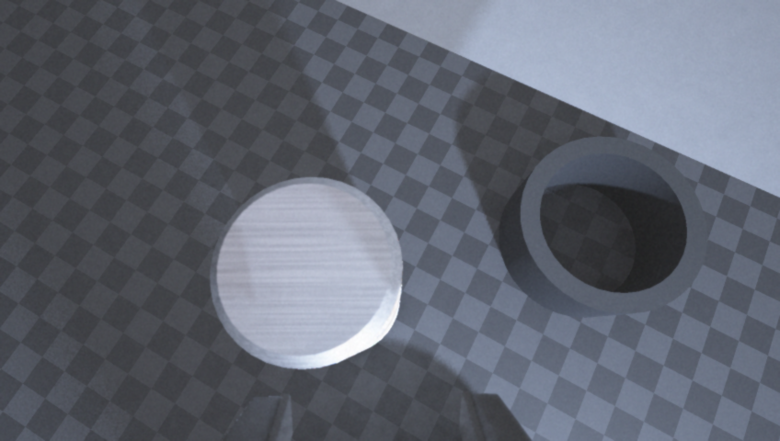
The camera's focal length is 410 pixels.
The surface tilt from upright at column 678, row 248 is 0°.
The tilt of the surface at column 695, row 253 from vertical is 90°.
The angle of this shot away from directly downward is 15°.
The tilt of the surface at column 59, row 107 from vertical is 90°.
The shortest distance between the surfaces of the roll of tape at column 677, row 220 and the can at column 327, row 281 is 3 in.
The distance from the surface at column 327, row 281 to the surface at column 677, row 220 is 8 in.
